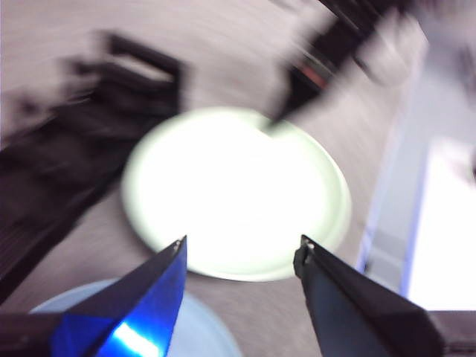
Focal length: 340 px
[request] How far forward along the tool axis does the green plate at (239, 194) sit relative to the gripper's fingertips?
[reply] approximately 9.4 in
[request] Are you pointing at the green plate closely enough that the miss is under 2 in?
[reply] no
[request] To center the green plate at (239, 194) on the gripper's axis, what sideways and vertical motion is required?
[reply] 0.2 in left; 3.0 in down
